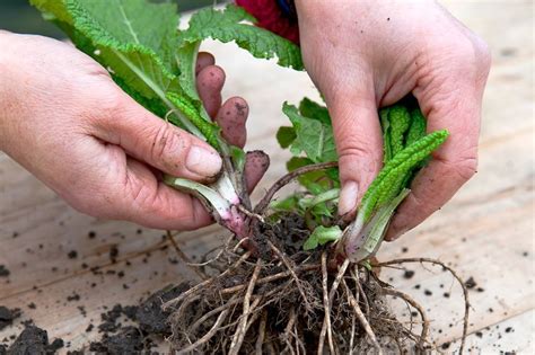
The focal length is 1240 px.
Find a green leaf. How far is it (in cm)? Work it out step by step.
Position in the image: (242, 35)
Edge pixels: (191, 18), (300, 55)
Apparent size = √((300 - 191)² + (55 - 18)²) = 115 px
Actual size ≈ 5.8 cm
Distance from the camera = focal length · actual size / apparent size = 1240 · 5.8 / 115 = 62.5 cm
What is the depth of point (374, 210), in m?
0.575
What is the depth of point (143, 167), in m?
0.608
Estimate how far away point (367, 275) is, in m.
0.595
